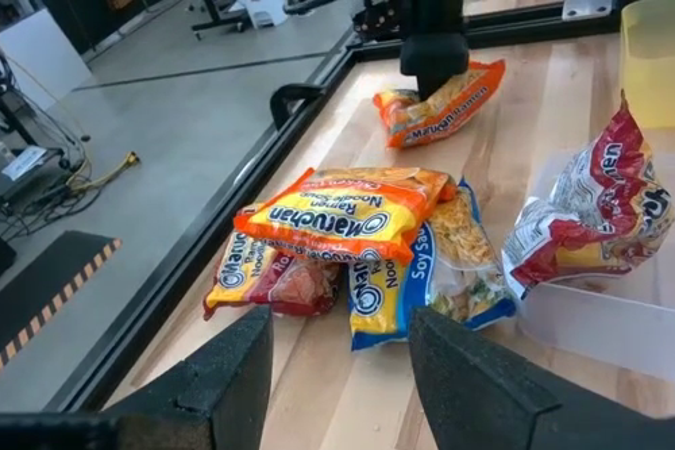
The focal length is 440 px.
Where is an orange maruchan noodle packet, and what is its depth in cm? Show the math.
Location: (423, 122)
Endpoints: (385, 124), (497, 86)
Size in pixels = √((497 − 385)² + (124 − 86)²) = 118 px
True size ≈ 11.8 cm
Depth = focal length × true size / size in pixels = 440 × 11.8 / 118 = 44.0 cm
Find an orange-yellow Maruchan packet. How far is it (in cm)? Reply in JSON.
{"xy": [344, 216], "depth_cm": 31.2}
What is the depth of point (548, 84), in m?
0.482
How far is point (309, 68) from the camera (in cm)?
309.2
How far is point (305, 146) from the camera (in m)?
0.548
